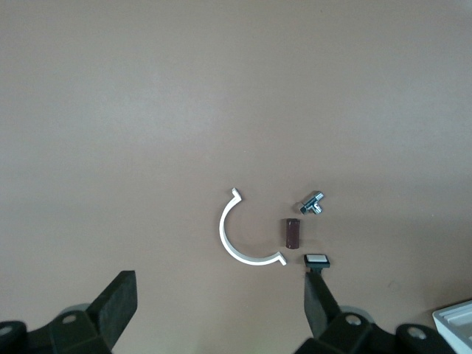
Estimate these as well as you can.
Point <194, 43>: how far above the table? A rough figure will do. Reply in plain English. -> Point <194, 43> is 0 cm above the table.
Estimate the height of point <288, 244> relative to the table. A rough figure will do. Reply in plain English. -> Point <288, 244> is 2 cm above the table.
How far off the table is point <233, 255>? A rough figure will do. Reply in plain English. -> Measured up from the table, point <233, 255> is at 2 cm.
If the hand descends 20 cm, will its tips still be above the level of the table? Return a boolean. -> True.
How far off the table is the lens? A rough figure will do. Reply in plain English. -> The lens's height over the table is 62 cm.
